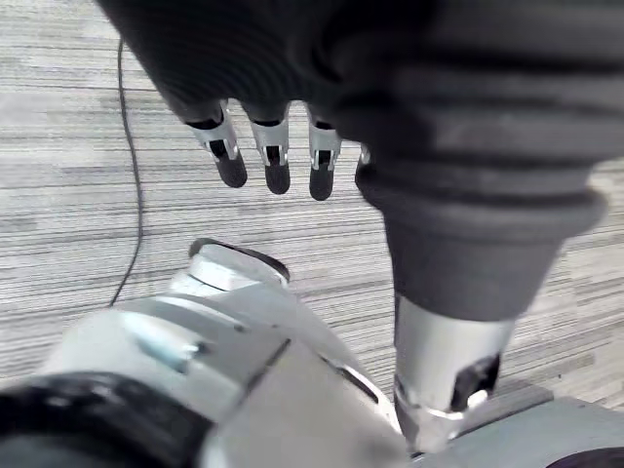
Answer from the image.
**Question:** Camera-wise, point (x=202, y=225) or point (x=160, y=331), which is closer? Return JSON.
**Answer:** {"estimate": "point (x=160, y=331)"}

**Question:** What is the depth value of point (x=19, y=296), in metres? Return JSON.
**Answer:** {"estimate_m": 0.455}

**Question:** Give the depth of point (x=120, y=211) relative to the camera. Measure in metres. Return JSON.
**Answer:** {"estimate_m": 0.504}

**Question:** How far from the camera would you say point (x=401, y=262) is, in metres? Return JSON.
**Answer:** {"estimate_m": 0.070}

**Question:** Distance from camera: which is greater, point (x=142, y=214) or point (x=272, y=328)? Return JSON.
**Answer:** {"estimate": "point (x=142, y=214)"}

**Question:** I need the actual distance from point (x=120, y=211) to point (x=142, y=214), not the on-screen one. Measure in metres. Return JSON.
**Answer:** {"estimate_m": 0.034}

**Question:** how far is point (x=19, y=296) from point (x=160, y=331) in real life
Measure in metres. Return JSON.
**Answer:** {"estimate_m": 0.527}

